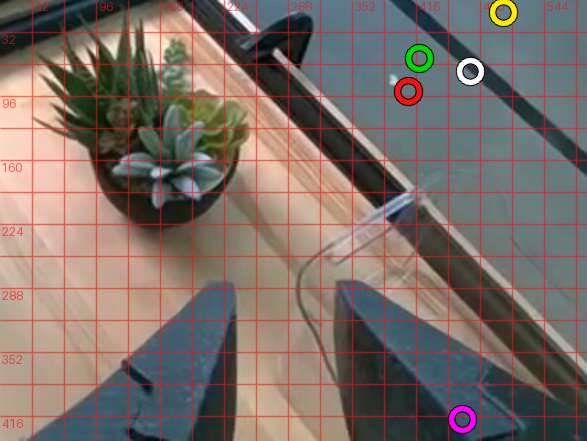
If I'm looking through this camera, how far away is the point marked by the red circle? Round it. 1.9 meters
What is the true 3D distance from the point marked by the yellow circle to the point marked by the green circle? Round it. 0.5 meters
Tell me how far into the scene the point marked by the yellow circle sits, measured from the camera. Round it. 2.3 meters
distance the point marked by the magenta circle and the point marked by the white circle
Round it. 2.1 meters
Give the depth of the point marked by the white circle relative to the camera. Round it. 2.1 meters
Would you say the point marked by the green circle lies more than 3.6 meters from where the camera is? No
